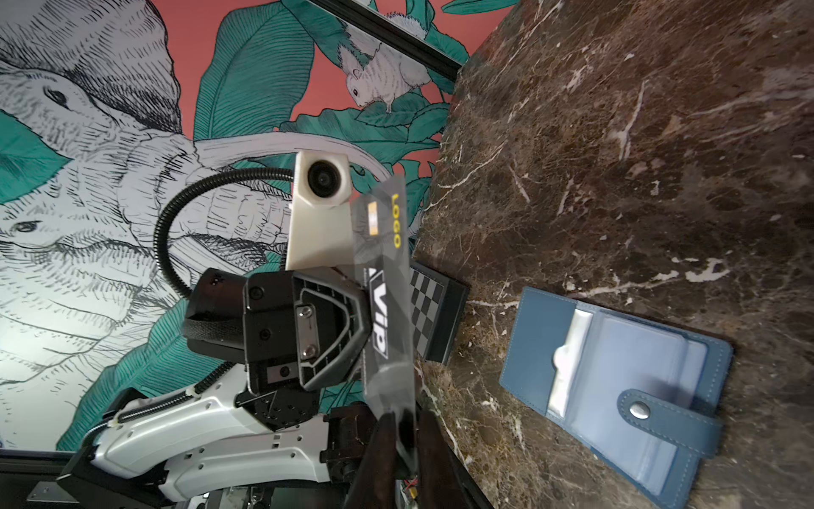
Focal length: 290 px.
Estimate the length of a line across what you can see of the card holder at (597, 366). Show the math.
Real size ≈ 10.1 cm
Edges: (596, 453), (634, 316)
Apparent size = √((634 - 596)² + (453 - 316)²) = 142 px
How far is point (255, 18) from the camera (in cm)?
61.6
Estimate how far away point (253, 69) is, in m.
0.618
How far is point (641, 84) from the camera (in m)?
0.264
